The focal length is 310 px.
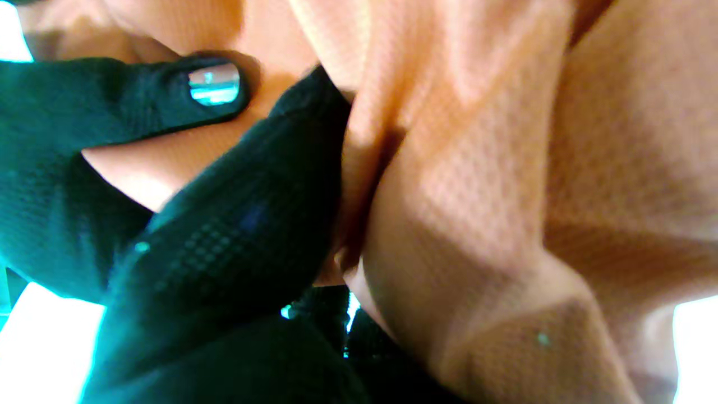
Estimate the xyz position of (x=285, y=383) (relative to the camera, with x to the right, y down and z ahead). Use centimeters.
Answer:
(-1.3, 2.9, 5.0)

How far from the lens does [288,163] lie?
0.064m

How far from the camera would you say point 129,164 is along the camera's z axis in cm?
10.3

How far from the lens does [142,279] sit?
52mm

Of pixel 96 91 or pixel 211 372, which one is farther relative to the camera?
pixel 96 91

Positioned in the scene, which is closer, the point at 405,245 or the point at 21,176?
the point at 405,245

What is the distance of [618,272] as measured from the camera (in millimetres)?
60

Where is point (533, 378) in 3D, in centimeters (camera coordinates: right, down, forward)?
(3.3, 3.3, 5.8)

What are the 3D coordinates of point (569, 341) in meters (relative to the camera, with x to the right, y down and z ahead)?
(0.038, 0.025, 0.056)

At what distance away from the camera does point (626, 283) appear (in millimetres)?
60

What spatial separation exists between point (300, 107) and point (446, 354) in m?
0.065

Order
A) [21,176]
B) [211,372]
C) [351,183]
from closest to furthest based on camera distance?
[211,372], [351,183], [21,176]

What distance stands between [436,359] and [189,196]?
0.061 meters

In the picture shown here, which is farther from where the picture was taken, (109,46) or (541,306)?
(109,46)

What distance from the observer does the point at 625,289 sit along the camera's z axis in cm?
6.1

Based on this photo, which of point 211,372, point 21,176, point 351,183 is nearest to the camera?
point 211,372

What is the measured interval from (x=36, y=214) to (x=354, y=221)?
0.369 ft

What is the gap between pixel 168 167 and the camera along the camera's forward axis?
103 mm

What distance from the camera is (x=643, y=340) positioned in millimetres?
63

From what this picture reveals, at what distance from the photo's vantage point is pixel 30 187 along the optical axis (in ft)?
0.332

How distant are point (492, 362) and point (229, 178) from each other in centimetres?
6.4

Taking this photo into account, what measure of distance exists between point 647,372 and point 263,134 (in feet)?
0.318

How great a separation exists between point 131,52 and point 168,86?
0.107 ft
